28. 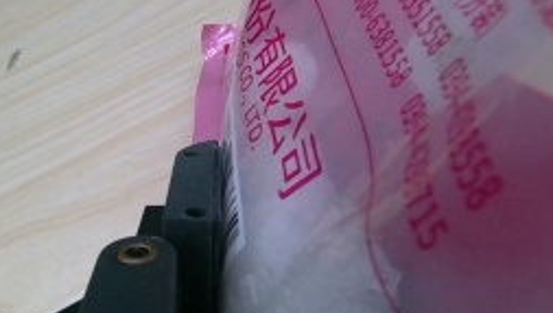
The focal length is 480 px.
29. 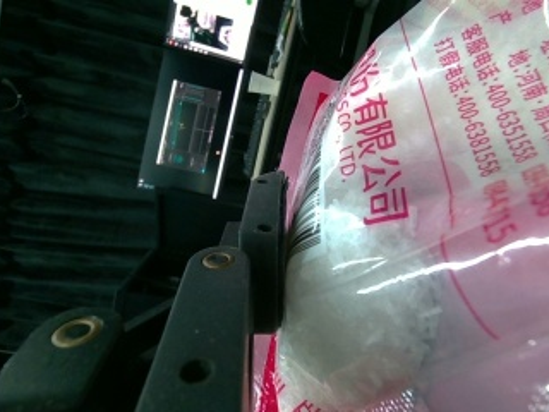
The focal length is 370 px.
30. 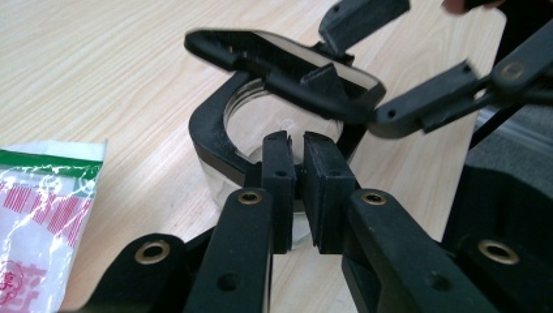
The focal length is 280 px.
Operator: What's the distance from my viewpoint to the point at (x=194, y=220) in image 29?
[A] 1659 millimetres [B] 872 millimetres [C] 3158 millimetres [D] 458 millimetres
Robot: [A] 1659 millimetres
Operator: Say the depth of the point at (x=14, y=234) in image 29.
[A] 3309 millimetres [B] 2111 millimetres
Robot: [B] 2111 millimetres
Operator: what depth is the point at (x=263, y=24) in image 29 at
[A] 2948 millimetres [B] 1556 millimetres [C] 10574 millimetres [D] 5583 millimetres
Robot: [B] 1556 millimetres
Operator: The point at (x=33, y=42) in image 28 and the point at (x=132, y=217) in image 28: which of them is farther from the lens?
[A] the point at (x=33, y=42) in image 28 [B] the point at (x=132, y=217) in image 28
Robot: [A] the point at (x=33, y=42) in image 28
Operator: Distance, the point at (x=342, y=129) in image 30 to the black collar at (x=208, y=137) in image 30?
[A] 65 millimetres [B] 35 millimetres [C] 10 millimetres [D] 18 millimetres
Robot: [A] 65 millimetres
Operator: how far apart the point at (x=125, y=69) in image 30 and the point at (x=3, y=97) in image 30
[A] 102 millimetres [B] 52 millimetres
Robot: [A] 102 millimetres
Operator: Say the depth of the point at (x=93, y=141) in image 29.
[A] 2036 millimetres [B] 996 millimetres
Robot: [A] 2036 millimetres
